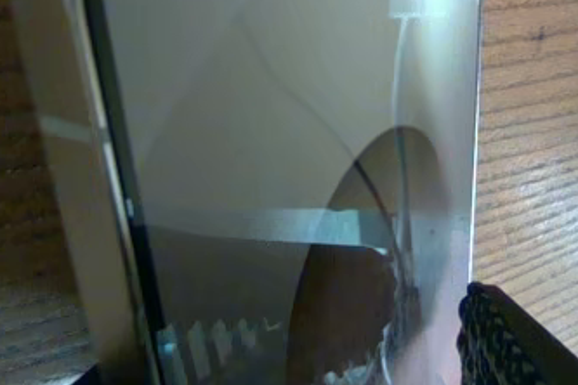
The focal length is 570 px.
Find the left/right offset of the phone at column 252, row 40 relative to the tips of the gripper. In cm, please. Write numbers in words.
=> Left: one centimetre
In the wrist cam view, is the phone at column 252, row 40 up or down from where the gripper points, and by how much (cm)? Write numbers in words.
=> Up: five centimetres
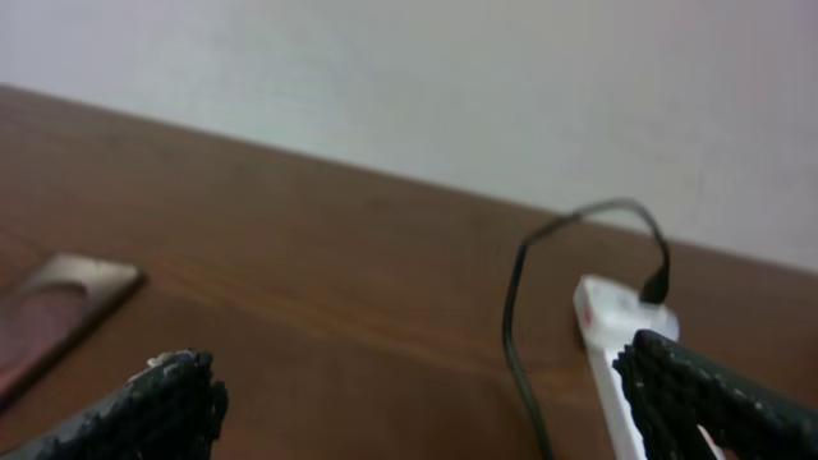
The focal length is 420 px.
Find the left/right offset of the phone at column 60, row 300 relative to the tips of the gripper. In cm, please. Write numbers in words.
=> Left: twenty-six centimetres
